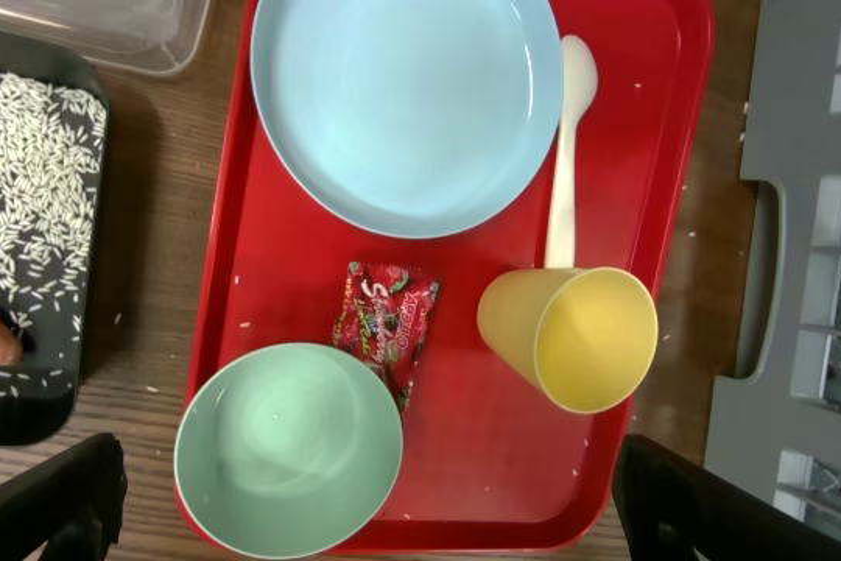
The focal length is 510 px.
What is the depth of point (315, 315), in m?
0.305
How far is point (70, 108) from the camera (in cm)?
25.8
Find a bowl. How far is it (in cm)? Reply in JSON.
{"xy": [290, 435], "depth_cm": 30.8}
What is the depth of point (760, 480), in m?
0.346
